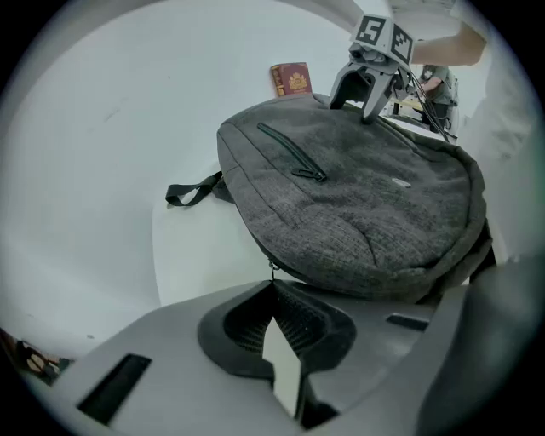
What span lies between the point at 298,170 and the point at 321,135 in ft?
0.231

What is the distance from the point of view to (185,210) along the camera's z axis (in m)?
0.237

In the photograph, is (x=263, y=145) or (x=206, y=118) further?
(x=206, y=118)

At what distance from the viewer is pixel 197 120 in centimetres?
29.4

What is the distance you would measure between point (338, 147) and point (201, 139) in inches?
15.18

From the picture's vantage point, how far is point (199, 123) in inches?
11.95

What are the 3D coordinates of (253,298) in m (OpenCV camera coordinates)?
(-0.013, 0.053, 0.077)

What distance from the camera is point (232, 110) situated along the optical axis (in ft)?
1.115

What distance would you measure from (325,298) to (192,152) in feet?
1.496

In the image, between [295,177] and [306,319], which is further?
[295,177]

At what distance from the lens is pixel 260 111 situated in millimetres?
204

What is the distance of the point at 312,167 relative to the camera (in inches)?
5.74

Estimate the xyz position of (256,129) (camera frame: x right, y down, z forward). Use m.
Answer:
(-0.027, -0.151, 0.194)

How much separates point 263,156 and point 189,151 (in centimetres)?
31.0

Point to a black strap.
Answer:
[192, 192]

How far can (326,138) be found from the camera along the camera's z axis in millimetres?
155

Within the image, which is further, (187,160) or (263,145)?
(187,160)

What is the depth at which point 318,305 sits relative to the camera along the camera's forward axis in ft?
0.213
